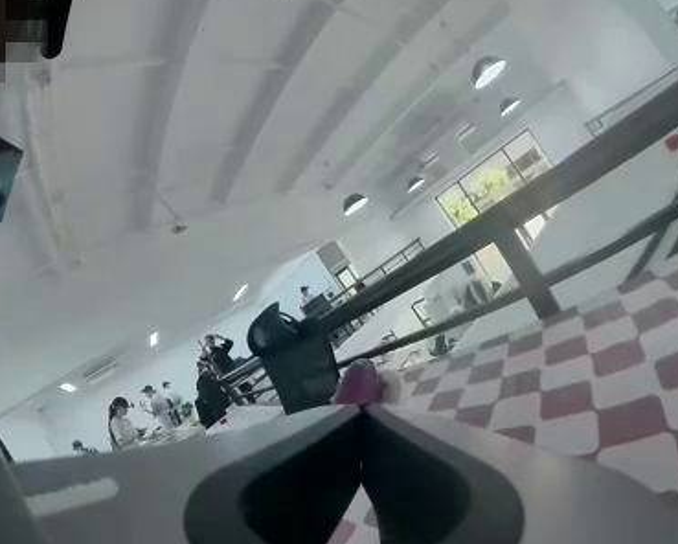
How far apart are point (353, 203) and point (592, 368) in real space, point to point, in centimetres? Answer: 532.3
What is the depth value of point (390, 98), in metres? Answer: 4.997
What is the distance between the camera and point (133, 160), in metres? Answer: 3.236
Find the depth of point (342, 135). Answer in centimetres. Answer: 541.8
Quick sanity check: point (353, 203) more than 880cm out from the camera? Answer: No
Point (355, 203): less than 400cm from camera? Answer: No
